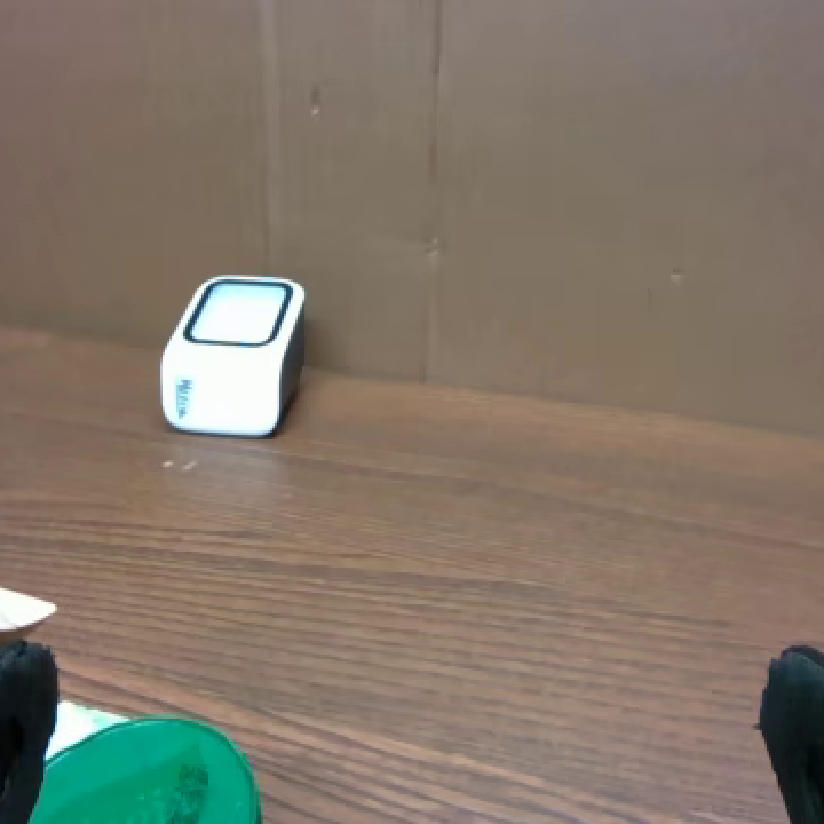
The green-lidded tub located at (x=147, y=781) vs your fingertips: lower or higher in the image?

lower

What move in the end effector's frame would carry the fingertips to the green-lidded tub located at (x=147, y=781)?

2.8 inches to the left, 3.9 inches down and 2.5 inches forward

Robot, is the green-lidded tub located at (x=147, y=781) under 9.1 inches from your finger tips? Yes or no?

yes

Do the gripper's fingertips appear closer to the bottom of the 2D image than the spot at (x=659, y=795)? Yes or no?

no

